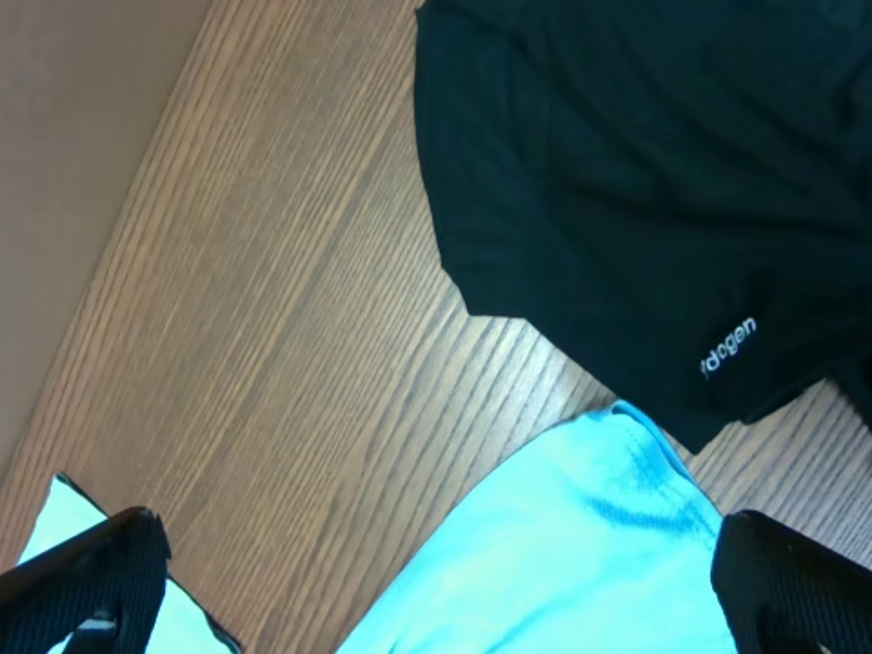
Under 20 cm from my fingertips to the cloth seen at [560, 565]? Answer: No
